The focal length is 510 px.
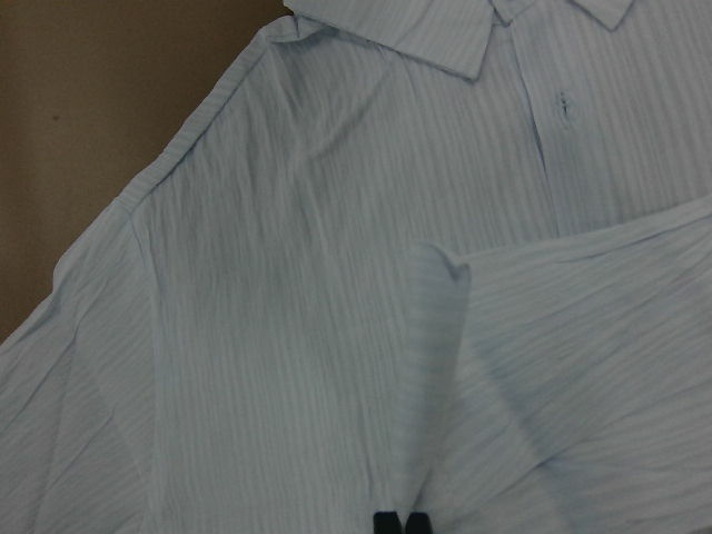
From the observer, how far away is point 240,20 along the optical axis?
1.008 feet

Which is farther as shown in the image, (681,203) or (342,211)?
(342,211)

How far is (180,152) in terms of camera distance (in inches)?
12.42

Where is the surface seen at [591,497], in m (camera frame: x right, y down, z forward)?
(0.102, 0.102, 0.224)

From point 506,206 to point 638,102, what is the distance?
7.3 centimetres

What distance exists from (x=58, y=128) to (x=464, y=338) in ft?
1.000

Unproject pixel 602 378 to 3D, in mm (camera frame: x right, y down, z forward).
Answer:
(108, 50, 227)

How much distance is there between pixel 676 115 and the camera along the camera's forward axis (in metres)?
0.227

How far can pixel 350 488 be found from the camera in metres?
0.262

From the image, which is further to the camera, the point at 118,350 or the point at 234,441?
the point at 118,350

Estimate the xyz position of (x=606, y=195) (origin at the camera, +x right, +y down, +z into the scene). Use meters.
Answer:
(0.114, -0.032, 0.234)

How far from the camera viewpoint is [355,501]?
0.259 metres

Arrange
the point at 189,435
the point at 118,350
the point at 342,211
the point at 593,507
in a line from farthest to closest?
1. the point at 118,350
2. the point at 189,435
3. the point at 342,211
4. the point at 593,507

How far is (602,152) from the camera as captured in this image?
0.236 meters

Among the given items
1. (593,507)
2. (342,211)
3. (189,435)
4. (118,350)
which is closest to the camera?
(593,507)

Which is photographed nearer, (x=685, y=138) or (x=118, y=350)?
(x=685, y=138)

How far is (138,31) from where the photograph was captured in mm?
333

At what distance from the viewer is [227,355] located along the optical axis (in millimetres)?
295

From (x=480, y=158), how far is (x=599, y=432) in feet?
0.450

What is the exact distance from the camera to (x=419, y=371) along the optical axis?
9.15 inches

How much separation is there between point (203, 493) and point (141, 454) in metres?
0.048

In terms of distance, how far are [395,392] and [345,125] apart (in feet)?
0.471

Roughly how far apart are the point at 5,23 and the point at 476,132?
357 millimetres
